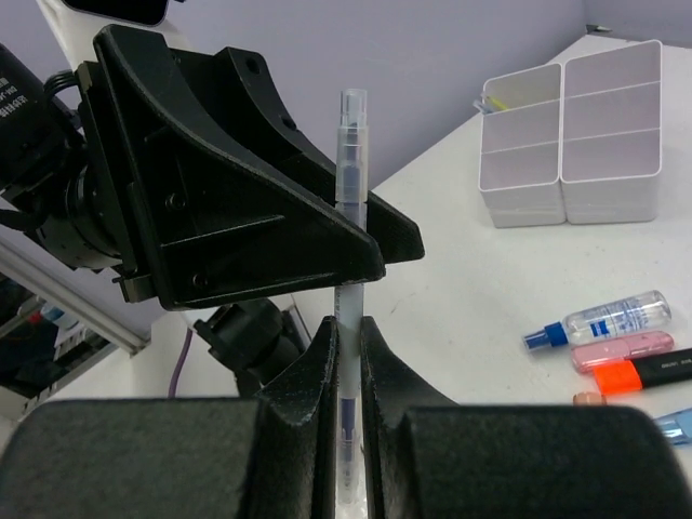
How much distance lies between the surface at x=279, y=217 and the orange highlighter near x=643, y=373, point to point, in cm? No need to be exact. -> 38cm
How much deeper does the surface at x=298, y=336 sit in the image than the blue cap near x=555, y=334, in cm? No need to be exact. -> 19cm
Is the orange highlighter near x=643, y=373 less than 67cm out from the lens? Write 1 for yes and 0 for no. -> 1
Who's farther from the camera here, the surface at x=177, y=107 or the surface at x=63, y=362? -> the surface at x=63, y=362
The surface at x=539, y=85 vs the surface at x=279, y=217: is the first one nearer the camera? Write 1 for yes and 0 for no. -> 0
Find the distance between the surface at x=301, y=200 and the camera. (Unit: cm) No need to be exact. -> 13cm
